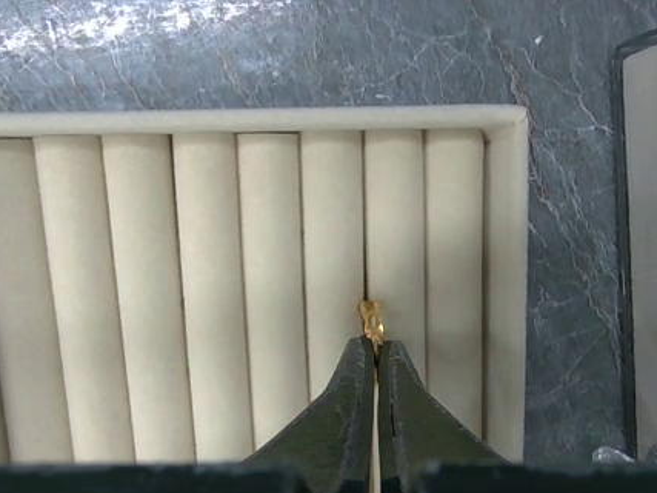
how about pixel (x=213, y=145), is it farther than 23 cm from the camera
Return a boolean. False
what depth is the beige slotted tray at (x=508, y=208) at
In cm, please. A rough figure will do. Approximately 14 cm
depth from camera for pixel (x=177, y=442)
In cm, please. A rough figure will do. Approximately 16 cm
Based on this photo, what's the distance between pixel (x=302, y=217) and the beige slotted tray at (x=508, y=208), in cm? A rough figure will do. Approximately 5 cm
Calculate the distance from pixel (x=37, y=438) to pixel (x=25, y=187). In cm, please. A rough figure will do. Approximately 6 cm
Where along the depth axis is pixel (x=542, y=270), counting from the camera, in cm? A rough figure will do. Approximately 17 cm
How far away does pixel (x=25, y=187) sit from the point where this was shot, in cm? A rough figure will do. Approximately 15 cm
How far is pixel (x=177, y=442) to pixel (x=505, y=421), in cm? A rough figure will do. Approximately 9 cm
